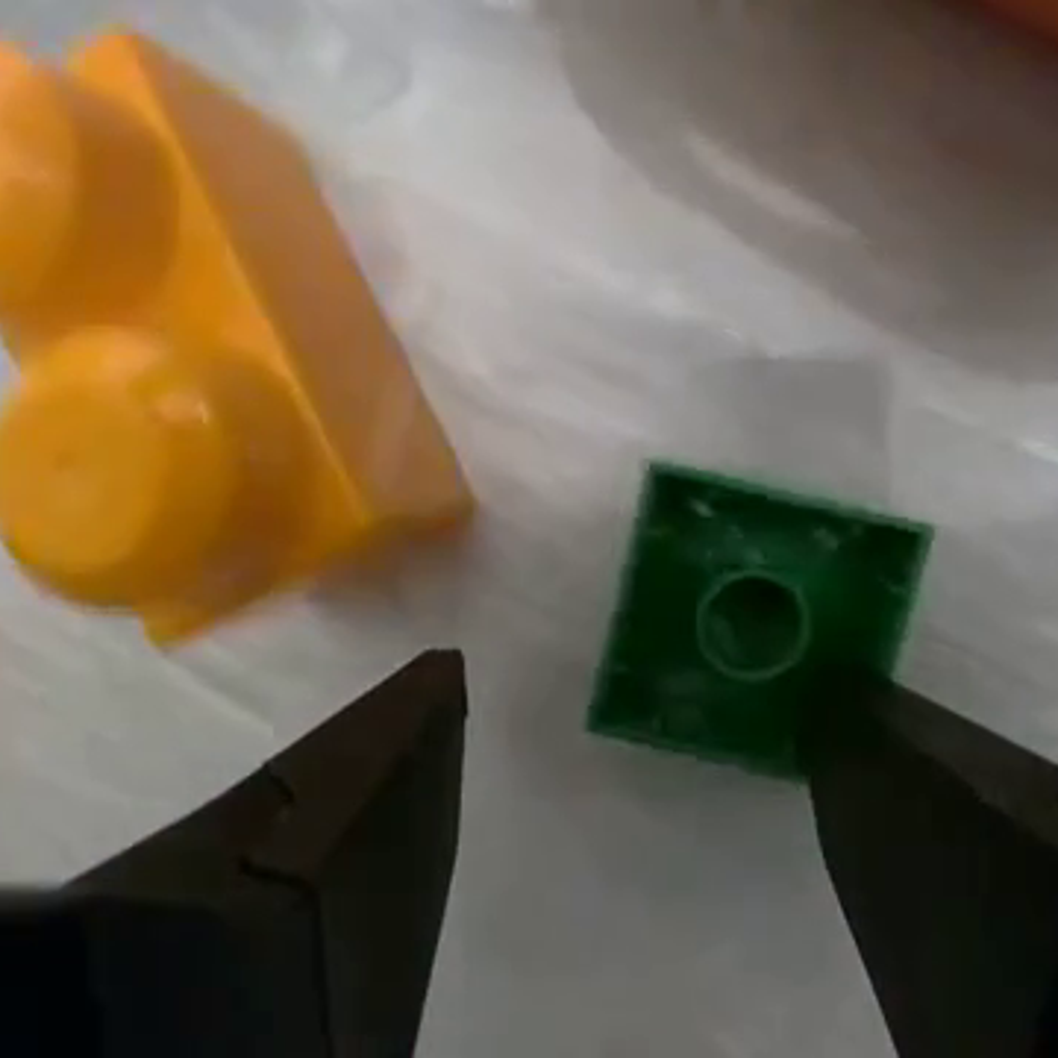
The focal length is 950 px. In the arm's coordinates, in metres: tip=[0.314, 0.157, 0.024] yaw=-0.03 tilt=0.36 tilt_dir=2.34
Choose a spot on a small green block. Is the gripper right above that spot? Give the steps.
Small green block: at (774, 574)
Where the gripper would land: (663, 676)
Error right in the picture ≈ 0.014 m
Error up in the picture ≈ 0.013 m
Picture right, in the arm's axes = (cos(yaw), sin(yaw)) = (cos(-0.03), sin(-0.03)) = (1.000, -0.030)
Picture up, in the arm's axes = (-sin(yaw), cos(yaw)) = (0.030, 1.000)
Move = error right × picture right + error up × picture up = 0.014 × (1.000, -0.030) + 0.013 × (0.030, 1.000) = (0.014, 0.013) m
New position = tip + move = (0.314, 0.157) + (0.014, 0.013) = (0.328, 0.170) m
Length of the move = √(0.014² + 0.013²) = 0.019 m
Lined up (within 0.02 m)? 0.019 < 0.02, so yes
